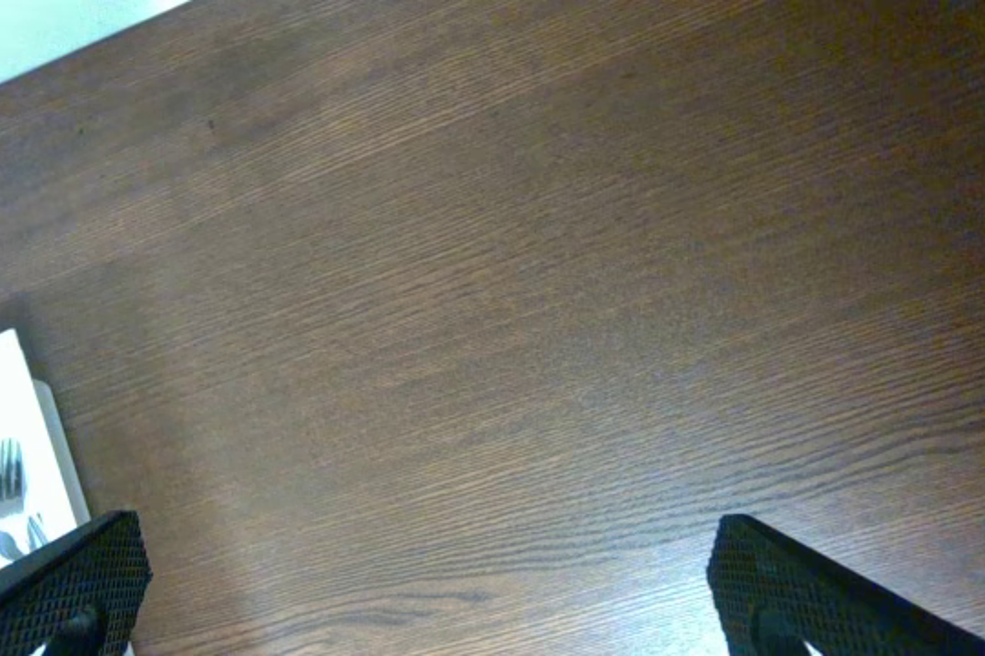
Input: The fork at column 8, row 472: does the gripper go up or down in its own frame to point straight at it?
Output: down
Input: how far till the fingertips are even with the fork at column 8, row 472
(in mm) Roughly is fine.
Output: about 217 mm
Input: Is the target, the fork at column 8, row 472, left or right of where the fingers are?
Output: left
